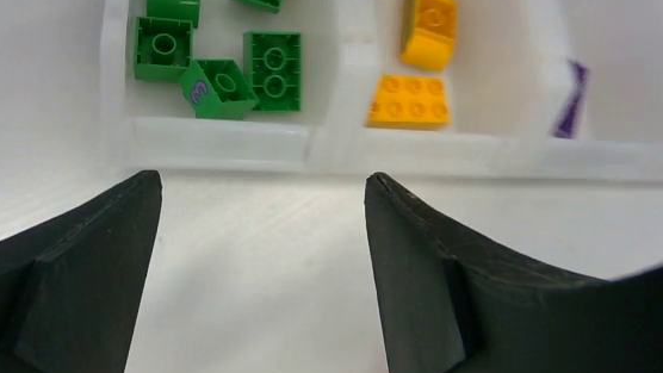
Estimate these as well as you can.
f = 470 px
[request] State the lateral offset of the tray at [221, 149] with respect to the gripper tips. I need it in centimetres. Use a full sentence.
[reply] The lateral shift required before the jaws line up with the tray at [221, 149] is 2 centimetres to the left.
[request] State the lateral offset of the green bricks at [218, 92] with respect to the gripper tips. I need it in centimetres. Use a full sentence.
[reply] The lateral shift required before the jaws line up with the green bricks at [218, 92] is 3 centimetres to the left.
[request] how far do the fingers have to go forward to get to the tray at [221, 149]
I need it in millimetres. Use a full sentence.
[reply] The approach depth from the fingertips to the tray at [221, 149] is about 60 millimetres.
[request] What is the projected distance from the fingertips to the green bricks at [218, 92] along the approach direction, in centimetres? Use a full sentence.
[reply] The along-axis distance from the fingertips to the green bricks at [218, 92] works out to 9 centimetres.
